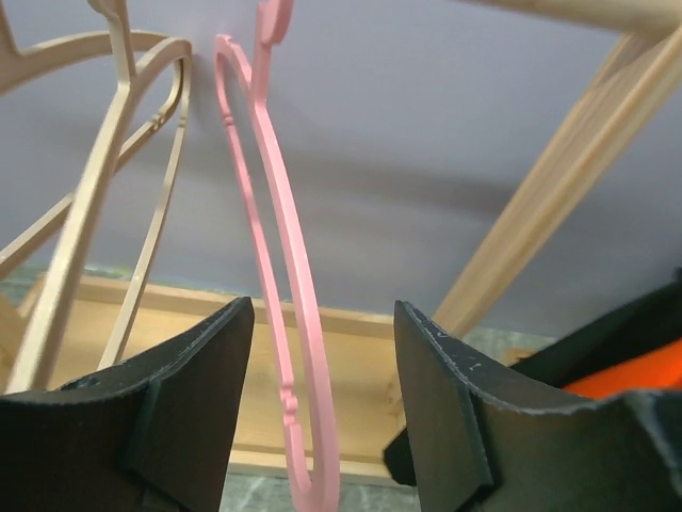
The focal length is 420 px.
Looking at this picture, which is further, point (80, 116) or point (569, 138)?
point (80, 116)

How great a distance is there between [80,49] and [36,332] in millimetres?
213

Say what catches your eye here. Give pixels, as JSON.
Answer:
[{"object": "hanger", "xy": [286, 229]}]

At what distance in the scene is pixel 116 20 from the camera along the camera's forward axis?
0.682ft

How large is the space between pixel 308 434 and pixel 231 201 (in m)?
0.34

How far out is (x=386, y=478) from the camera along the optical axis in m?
0.52

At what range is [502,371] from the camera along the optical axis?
86 millimetres

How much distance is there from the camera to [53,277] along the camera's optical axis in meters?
0.16

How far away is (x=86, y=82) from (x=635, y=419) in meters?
0.56

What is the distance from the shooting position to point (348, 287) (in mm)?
699

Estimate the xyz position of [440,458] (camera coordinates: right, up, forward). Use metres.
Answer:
(0.020, -0.040, 0.084)

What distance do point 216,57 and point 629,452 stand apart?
1.496ft

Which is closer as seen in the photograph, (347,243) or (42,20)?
(42,20)

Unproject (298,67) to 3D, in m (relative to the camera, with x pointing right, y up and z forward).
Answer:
(-0.042, 0.196, 0.426)

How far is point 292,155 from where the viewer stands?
50.8cm

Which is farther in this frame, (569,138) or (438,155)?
(438,155)

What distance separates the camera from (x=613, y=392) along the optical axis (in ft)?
1.08

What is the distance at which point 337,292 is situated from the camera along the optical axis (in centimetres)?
71.1
